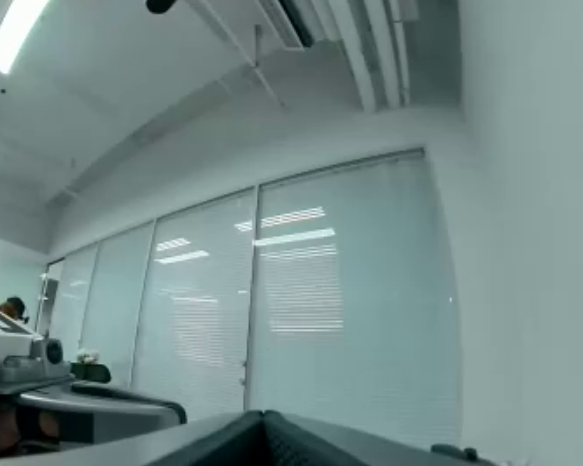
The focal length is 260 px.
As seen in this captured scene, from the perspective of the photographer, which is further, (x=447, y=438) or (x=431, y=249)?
(x=431, y=249)

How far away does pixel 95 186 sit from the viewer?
10.549 feet

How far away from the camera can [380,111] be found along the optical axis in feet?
5.40

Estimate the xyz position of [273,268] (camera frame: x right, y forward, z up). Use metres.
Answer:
(-0.100, 1.527, -0.206)

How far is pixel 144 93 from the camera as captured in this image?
2.08m

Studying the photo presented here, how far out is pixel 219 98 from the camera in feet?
7.95

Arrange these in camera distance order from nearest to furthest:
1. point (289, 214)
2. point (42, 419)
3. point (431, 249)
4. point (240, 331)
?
point (42, 419) → point (431, 249) → point (240, 331) → point (289, 214)

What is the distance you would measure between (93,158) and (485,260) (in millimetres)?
3728

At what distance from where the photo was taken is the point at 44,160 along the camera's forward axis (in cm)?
255.7

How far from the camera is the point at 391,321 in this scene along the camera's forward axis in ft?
3.80

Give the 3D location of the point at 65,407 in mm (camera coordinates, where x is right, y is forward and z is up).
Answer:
(-115, 87, -84)

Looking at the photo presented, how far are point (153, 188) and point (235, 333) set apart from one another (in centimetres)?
175.5

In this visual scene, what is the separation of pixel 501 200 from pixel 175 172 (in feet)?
7.85

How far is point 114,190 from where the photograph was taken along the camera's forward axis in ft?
9.34

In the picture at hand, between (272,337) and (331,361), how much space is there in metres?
0.35

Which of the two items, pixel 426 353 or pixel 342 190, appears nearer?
pixel 426 353

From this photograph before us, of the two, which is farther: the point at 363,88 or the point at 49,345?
the point at 363,88

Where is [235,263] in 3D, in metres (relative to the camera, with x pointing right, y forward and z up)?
(-0.355, 1.653, -0.190)

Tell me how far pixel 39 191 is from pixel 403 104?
15.310 feet

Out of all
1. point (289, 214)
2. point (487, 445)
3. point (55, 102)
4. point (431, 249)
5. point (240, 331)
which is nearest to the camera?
point (487, 445)

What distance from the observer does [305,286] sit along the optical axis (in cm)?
140.4

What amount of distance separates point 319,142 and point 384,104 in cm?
48.1

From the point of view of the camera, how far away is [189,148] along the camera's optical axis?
7.805 ft
